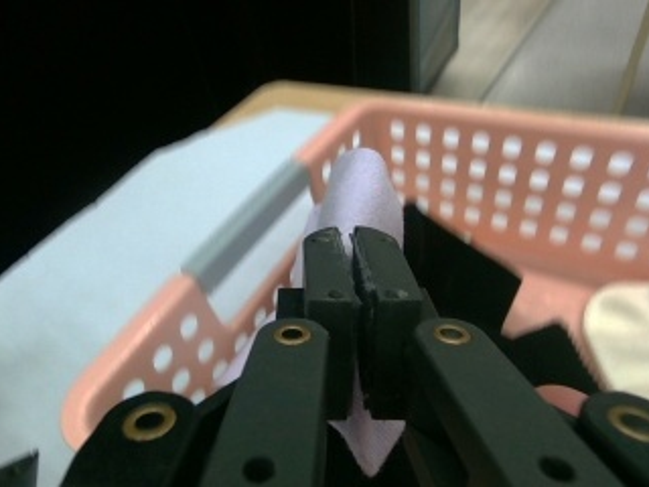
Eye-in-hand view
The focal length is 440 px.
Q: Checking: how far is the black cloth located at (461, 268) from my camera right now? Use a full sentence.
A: Relative to the camera, the black cloth located at (461, 268) sits at a depth of 8.1 in.
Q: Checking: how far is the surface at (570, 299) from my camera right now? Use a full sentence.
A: Relative to the camera, the surface at (570, 299) sits at a depth of 8.8 in.
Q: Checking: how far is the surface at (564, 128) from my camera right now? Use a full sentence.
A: Relative to the camera, the surface at (564, 128) sits at a depth of 7.7 in.
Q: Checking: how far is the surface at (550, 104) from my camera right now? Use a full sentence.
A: Relative to the camera, the surface at (550, 104) sits at a depth of 61.6 in.
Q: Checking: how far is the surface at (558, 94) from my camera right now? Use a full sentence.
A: Relative to the camera, the surface at (558, 94) sits at a depth of 62.8 in.
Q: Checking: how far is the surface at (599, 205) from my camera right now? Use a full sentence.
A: Relative to the camera, the surface at (599, 205) sits at a depth of 8.2 in.
